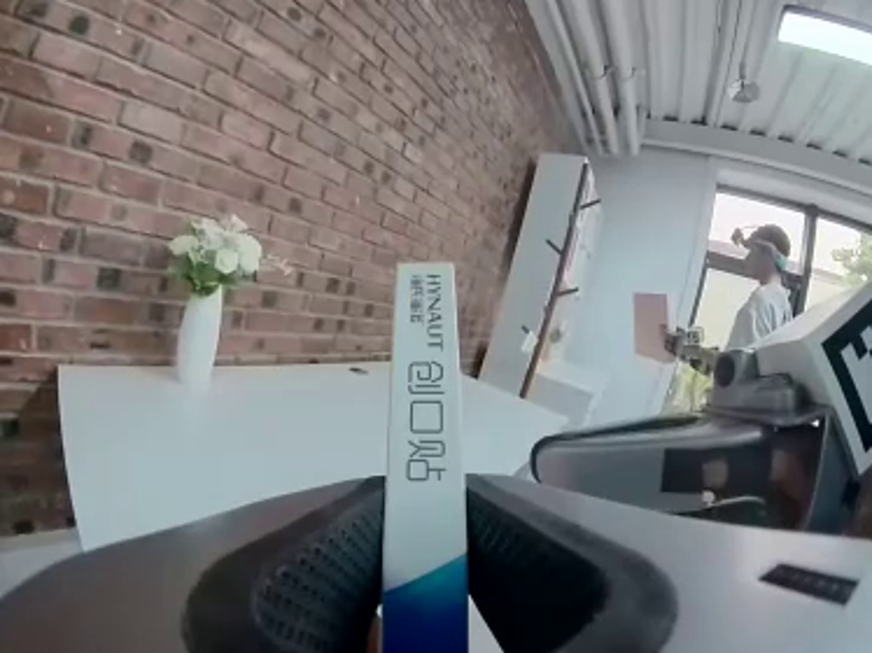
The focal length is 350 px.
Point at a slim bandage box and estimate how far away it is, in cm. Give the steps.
Position in the image: (427, 388)
Endpoints: (385, 494), (465, 494)
Size in the image = 465 - 385 = 80 px
Actual size ≈ 2.2 cm
Depth = focal length × actual size / size in the image = 350 × 2.2 / 80 = 9.6 cm
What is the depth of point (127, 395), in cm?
46.9
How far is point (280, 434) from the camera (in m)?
0.540
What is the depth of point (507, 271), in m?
1.925
